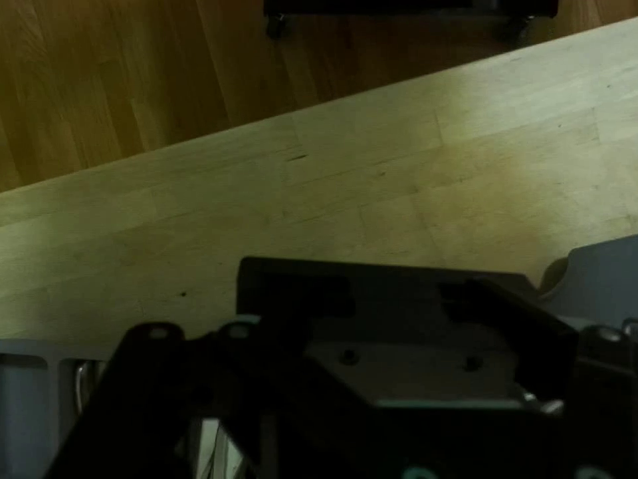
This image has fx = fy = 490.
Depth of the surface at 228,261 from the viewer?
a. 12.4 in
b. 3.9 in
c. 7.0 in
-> a
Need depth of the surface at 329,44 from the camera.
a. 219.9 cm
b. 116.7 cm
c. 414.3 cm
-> b
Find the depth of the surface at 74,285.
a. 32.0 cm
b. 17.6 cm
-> a
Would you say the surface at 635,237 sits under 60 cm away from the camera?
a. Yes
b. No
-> a
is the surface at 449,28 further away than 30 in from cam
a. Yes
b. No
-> a
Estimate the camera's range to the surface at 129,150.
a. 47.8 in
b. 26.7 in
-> a
